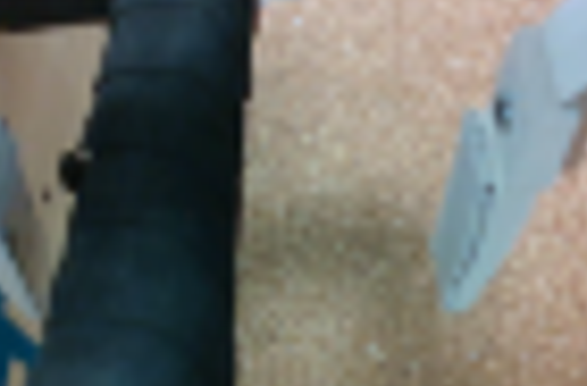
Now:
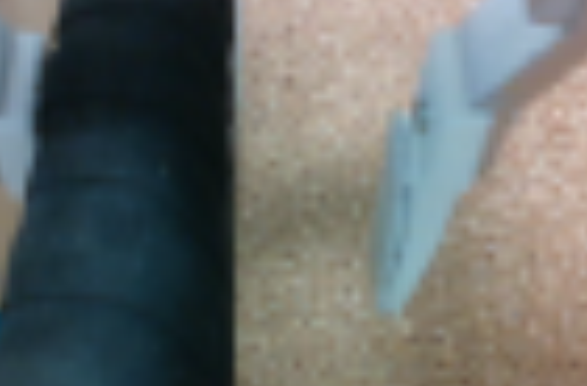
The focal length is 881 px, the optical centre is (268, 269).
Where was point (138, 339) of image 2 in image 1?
[162, 358]
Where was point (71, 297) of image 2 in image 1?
[108, 319]
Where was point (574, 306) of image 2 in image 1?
[531, 349]
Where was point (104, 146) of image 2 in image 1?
[138, 192]
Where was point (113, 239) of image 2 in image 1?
[144, 272]
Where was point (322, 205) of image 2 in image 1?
[306, 239]
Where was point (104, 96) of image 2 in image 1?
[139, 148]
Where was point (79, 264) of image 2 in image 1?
[115, 292]
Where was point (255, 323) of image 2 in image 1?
[238, 343]
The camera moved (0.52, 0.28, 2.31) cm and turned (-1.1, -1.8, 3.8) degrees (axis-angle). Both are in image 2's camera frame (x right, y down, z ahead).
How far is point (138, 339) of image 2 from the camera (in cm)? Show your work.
Same point in image 1: (162, 358)
Lens distortion: small
Corrected for the turn = (162, 358) rotated by (1.1, 1.8, -3.8) degrees = (196, 347)
Shift in x = 196 − 138 = 58 px
Pixels from centre = 196 − 268 = -72 px
Depth = (focal length × move right − pixels from centre × move ahead) ÷ shift = (881 × 0.52 − (-72) × 2.31) ÷ 58 = (458.12 − (-166.32)) ÷ 58 = 624.44 ÷ 58 = 10.8 cm
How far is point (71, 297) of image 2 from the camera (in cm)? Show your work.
Same point in image 1: (108, 319)
Lens distortion: small
Corrected for the turn = (108, 319) rotated by (1.1, 1.8, -3.8) degrees = (140, 311)
Shift in x = 140 − 71 = 69 px
Pixels from centre = 140 − 268 = -128 px
Depth = (focal length × move right − pixels from centre × move ahead) ÷ shift = (881 × 0.52 − (-128) × 2.31) ÷ 69 = (458.12 − (-295.68)) ÷ 69 = 753.8 ÷ 69 = 10.9 cm
